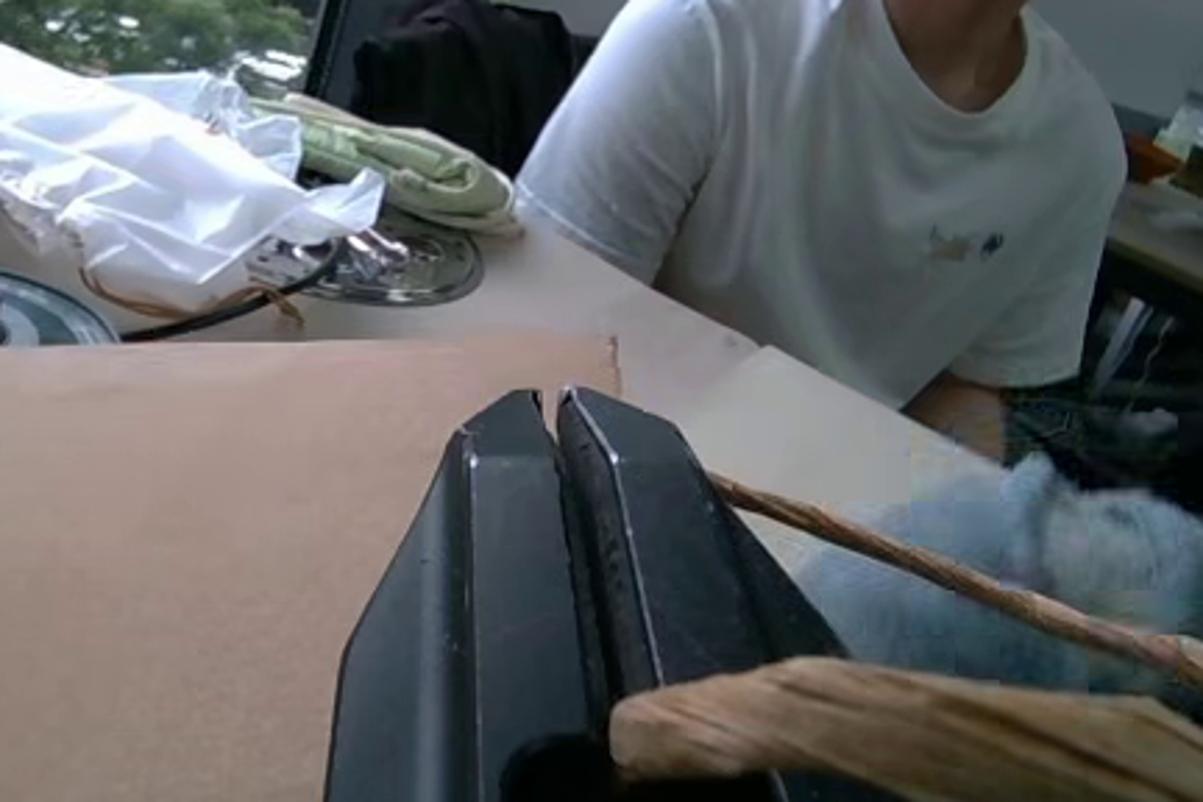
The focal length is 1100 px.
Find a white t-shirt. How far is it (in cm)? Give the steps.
Location: (753, 151)
Opposite edges: (619, 19), (1091, 288)
Apparent size = √((1091 - 619)² + (288 - 19)²) = 543 px
Actual size ≈ 42.0 cm
Depth = focal length × actual size / apparent size = 1100 × 42.0 / 543 = 85.1 cm
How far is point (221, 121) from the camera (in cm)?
59.2
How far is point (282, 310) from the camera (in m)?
0.50
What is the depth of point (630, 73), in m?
0.79
